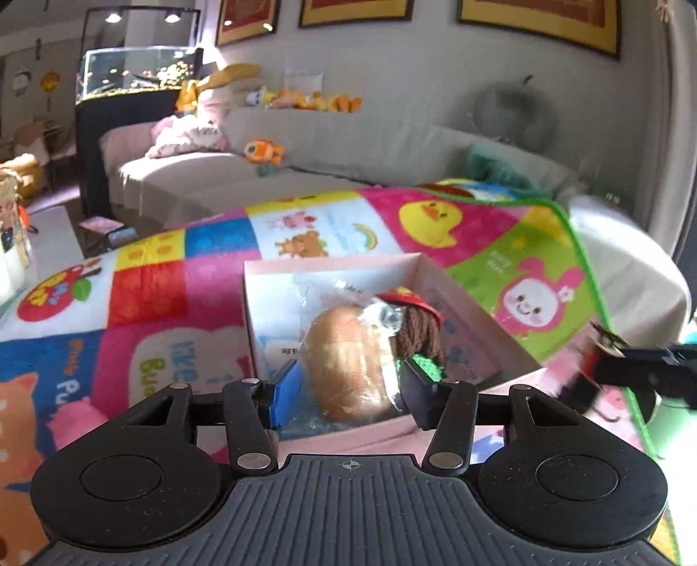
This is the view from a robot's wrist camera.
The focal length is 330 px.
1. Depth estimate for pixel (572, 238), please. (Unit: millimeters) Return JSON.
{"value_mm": 375}
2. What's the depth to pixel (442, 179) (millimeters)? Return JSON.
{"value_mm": 1053}
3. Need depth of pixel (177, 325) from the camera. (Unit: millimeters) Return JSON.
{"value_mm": 294}
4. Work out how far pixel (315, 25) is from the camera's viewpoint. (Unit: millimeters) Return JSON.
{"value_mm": 1331}
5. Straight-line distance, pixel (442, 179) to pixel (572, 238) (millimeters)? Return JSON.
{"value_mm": 743}
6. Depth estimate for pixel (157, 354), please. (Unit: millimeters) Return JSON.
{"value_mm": 256}
